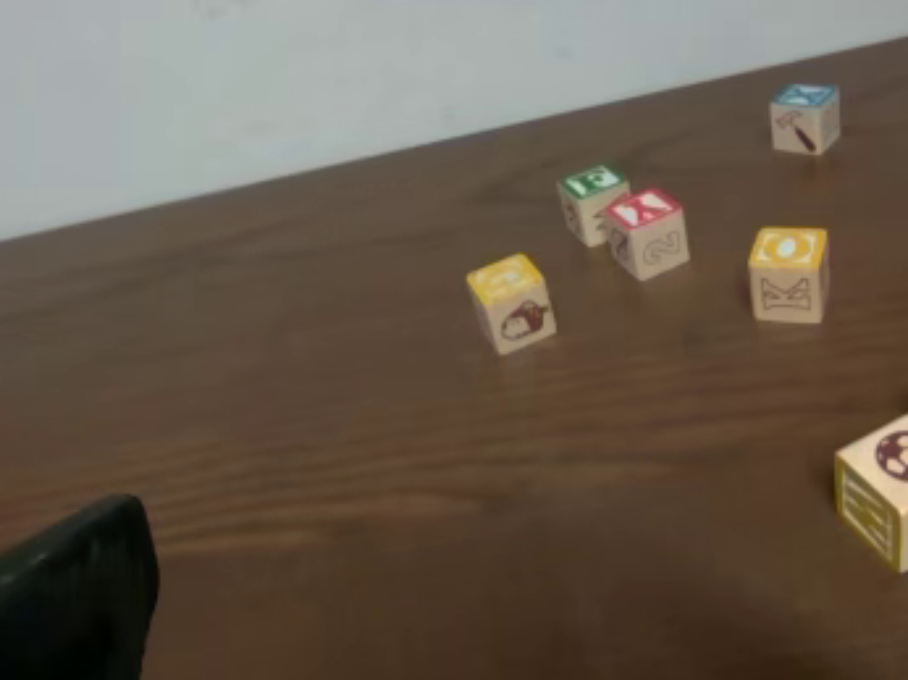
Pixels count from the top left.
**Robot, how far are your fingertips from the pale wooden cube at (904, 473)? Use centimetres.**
~19.7 cm

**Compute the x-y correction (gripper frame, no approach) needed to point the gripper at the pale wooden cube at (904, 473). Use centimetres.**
right by 10.8 cm / down by 10.3 cm

